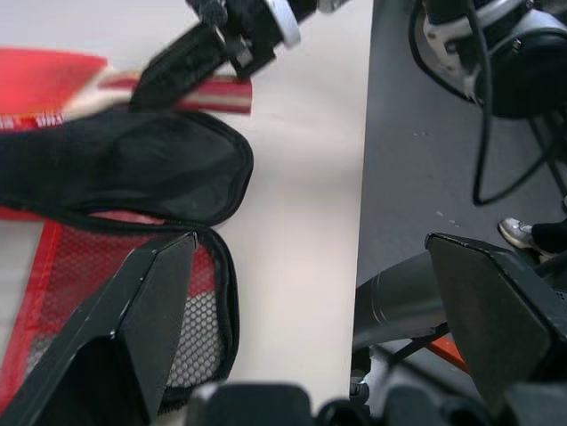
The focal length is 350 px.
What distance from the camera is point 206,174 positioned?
11.33 inches

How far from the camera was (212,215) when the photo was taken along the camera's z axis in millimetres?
262

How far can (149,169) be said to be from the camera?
28.2cm

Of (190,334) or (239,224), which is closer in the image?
(190,334)

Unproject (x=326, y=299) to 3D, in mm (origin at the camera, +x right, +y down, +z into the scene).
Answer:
(29, 59, 241)

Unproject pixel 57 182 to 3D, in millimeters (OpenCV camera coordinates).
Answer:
(-168, -23, 260)

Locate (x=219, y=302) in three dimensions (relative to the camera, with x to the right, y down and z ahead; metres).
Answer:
(-0.040, 0.056, 0.222)

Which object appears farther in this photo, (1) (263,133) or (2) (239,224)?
(1) (263,133)

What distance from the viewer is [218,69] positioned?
228mm

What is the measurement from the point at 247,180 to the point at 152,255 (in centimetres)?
21.6

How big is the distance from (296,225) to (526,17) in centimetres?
20.6

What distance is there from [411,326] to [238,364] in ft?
1.025

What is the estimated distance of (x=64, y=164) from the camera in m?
0.271

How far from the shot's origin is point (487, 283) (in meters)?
0.076

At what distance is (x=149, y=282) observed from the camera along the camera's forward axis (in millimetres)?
71

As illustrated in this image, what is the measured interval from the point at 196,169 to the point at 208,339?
13.9cm

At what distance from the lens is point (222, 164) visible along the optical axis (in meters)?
0.298

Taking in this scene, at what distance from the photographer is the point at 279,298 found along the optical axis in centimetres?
23.8

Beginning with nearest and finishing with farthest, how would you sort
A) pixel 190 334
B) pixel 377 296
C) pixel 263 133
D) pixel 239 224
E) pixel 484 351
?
1. pixel 484 351
2. pixel 190 334
3. pixel 239 224
4. pixel 263 133
5. pixel 377 296

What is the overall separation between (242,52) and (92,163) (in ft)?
0.491

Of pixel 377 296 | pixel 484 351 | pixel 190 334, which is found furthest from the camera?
pixel 377 296

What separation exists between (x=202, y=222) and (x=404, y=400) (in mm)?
220

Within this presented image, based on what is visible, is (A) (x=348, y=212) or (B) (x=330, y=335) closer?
(B) (x=330, y=335)
